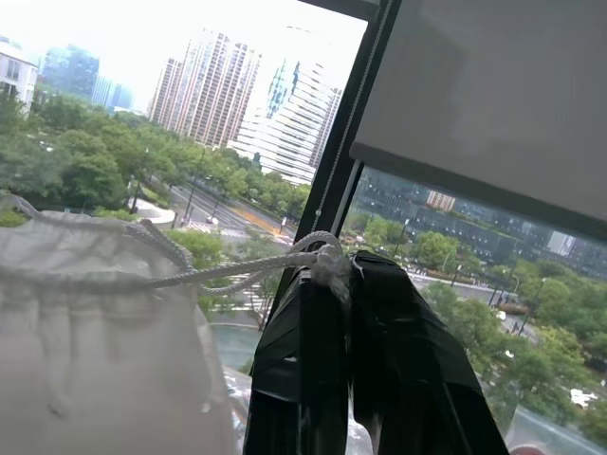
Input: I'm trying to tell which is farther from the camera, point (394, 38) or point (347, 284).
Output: point (394, 38)
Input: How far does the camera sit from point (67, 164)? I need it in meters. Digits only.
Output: 0.899
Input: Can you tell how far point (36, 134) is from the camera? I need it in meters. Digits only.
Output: 0.883
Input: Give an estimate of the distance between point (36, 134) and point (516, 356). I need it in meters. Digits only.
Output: 1.221
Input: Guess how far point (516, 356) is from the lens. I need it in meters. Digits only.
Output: 0.810
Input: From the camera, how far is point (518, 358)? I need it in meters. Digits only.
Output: 0.810
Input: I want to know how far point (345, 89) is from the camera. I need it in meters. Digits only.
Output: 0.828
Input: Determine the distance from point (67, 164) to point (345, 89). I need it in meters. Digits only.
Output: 0.689
